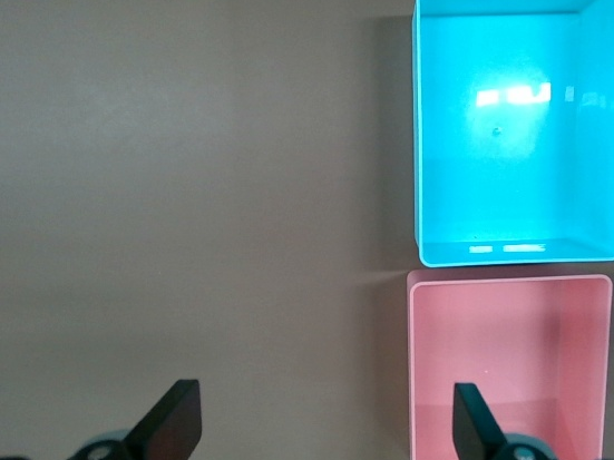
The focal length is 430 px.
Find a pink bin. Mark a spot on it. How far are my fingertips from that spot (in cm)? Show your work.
Where the fingertips would meet: at (330, 392), depth ≈ 16.4 cm
Pink bin: at (526, 336), depth ≈ 61.4 cm
Ahead = object depth − fingertip depth = 61.4 − 16.4 = 45.0 cm
Right of the fingertips ≈ 25.0 cm
Down from the fingertips ≈ 8.5 cm
Straight-line distance = √(ahead² + right² + down²) = √(45.0² + 25.0² + 8.5²) = 52.2 cm
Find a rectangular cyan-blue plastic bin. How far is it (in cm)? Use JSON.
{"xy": [526, 50], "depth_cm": 56.0}
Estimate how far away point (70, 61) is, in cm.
55.2
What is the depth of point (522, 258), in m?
0.50
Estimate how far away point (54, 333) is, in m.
0.60
